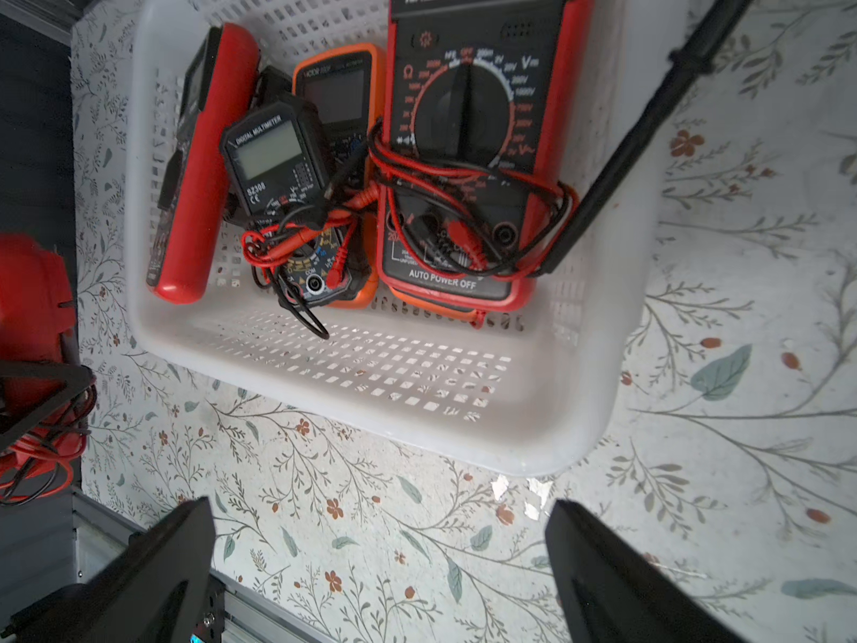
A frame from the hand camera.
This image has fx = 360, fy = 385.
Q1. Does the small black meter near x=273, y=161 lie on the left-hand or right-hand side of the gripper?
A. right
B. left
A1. B

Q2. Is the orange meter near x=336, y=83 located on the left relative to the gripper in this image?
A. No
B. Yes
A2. B

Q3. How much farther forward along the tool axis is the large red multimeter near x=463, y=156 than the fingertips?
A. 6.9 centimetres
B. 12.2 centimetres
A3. B

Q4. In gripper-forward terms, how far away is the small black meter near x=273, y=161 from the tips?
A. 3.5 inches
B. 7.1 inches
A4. B

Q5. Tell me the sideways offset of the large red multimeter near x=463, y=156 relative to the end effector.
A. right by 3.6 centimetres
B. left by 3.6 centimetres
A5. A

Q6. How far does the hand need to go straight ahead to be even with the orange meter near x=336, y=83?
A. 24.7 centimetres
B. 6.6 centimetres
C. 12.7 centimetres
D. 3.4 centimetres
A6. A

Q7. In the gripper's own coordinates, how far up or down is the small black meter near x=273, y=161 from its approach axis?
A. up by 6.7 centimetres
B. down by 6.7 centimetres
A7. A

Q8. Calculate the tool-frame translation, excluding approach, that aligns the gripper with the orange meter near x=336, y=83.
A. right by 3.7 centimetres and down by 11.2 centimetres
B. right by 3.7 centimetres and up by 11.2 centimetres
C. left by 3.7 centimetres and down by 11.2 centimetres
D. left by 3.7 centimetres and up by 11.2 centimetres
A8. D

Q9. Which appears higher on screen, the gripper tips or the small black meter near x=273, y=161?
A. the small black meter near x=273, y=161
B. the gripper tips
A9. A

